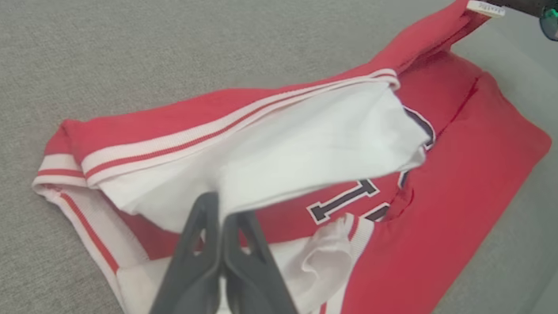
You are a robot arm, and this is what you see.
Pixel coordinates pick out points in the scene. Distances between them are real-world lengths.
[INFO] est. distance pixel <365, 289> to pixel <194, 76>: 18cm
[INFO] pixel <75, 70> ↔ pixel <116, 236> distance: 12cm
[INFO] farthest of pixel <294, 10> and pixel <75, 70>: pixel <294, 10>
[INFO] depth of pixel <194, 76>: 28cm
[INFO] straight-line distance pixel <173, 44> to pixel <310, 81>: 11cm
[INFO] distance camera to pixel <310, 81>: 32cm
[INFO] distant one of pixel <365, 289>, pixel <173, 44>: pixel <173, 44>
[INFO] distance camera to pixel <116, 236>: 18cm
